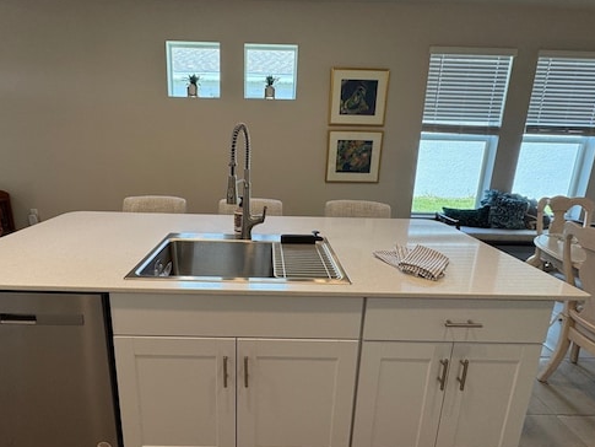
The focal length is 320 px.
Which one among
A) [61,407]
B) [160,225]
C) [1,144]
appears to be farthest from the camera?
[1,144]

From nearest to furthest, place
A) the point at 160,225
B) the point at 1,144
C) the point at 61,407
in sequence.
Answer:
the point at 61,407
the point at 160,225
the point at 1,144

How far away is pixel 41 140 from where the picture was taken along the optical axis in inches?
122

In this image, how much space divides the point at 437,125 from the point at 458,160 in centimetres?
47

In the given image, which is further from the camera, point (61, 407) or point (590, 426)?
point (590, 426)

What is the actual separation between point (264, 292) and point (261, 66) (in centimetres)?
277

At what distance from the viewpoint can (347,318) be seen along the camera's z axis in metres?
1.18

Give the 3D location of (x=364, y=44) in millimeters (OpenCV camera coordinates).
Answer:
(651, -1769, 3161)

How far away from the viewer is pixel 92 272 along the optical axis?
1.13 m

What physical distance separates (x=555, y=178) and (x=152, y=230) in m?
4.24

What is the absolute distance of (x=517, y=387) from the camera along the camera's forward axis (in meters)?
1.32

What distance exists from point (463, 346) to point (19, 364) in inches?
64.3

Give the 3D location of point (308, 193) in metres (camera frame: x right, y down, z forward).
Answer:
(0.10, -0.34, 3.54)

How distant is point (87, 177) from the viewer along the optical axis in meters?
3.25

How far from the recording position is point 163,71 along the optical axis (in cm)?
303

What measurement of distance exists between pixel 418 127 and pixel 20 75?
4054 millimetres

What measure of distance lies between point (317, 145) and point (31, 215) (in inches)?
125

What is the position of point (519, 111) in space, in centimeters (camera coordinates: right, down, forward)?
(230, -118, 351)

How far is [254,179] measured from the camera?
343 cm

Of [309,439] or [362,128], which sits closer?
[309,439]

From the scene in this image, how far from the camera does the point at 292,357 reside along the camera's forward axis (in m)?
1.22

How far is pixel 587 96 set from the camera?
354 cm

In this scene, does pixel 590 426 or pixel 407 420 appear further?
pixel 590 426
